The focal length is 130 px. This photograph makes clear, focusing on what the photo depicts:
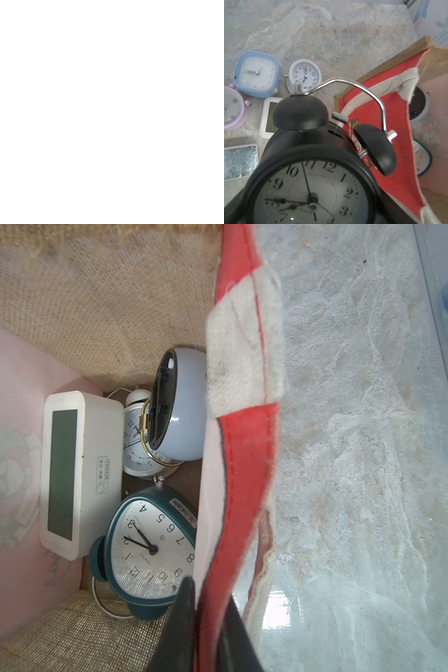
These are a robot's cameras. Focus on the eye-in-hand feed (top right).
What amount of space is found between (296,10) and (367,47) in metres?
0.251

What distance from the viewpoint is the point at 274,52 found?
31.5cm

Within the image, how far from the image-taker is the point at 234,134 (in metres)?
0.246

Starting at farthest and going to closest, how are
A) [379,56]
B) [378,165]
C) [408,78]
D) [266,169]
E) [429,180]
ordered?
1. [379,56]
2. [429,180]
3. [408,78]
4. [378,165]
5. [266,169]

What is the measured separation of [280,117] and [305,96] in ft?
0.082

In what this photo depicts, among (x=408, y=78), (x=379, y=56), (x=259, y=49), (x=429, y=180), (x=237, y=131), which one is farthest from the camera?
(x=379, y=56)

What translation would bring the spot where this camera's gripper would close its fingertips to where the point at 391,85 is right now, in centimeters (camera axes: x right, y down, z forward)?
(7.7, -8.0, 6.3)

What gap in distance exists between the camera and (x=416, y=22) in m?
0.622

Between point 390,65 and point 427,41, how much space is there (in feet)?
0.161

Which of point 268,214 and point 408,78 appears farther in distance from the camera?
point 408,78

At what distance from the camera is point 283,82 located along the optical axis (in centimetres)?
31.1

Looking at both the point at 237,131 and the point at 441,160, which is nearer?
the point at 237,131

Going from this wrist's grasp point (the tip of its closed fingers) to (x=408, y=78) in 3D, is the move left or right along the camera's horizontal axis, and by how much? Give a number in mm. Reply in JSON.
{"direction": "right", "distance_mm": 87}

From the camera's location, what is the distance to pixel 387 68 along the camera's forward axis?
8.04 inches

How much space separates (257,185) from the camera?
6.1cm

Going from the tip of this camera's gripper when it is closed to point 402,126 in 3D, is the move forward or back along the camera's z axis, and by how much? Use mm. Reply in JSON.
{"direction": "forward", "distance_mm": 50}

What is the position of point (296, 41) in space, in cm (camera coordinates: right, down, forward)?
(-11.4, -18.9, 34.7)

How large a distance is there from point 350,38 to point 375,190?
443 millimetres

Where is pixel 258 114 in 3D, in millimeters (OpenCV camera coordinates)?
(-184, 6, 273)

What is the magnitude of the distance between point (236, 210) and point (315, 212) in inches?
1.75

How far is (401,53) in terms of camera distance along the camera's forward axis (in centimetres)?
18.3

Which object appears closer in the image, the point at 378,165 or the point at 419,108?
the point at 378,165

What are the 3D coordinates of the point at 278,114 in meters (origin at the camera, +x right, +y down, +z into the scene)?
(-0.039, 0.002, 0.080)

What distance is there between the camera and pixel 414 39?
0.559 meters

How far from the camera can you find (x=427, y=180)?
32.7 cm

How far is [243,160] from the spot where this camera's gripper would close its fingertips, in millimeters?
221

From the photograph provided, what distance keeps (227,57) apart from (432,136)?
502 mm
